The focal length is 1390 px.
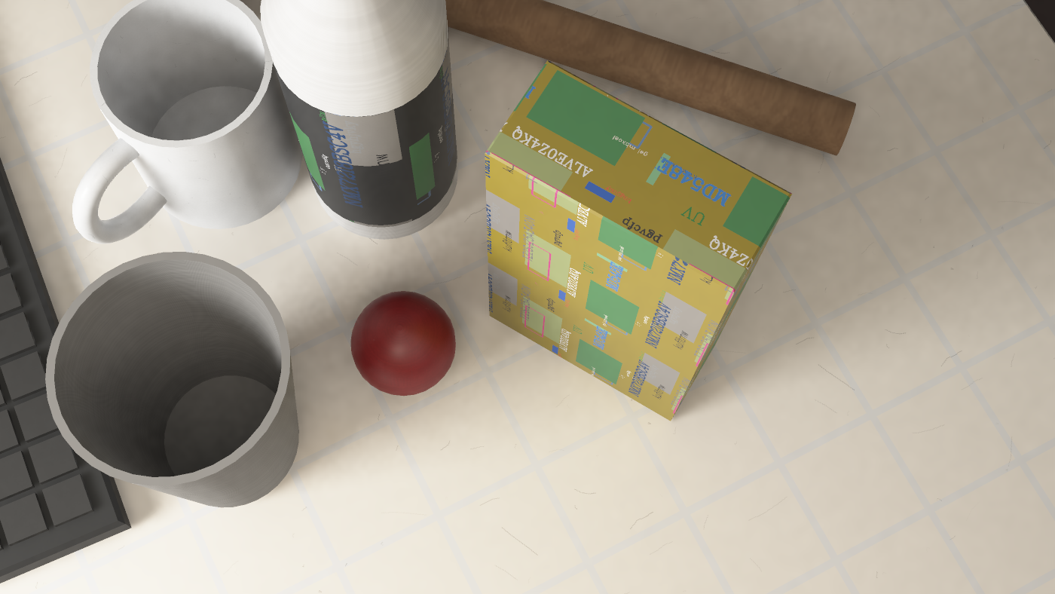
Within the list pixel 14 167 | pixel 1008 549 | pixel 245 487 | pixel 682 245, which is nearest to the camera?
pixel 682 245

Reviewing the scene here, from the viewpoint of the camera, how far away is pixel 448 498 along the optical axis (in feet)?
1.909

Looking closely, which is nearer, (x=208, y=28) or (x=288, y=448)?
(x=288, y=448)

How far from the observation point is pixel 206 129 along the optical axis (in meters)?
0.630

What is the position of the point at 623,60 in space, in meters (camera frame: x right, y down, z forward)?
(0.043, -0.106, 0.623)

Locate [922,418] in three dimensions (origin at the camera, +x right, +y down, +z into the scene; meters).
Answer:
(0.170, 0.052, 0.596)

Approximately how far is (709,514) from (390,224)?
0.604ft

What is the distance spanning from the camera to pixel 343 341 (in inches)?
23.74

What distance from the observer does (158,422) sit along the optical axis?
1.893 feet

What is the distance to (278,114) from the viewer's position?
57.1 centimetres

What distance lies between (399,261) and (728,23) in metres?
0.194

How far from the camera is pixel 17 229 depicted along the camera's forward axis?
1.977ft

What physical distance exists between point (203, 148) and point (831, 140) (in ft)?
0.894

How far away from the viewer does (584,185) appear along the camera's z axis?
1.449 ft

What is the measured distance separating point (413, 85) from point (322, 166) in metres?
0.080

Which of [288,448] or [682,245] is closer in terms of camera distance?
[682,245]

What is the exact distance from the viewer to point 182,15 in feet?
1.888
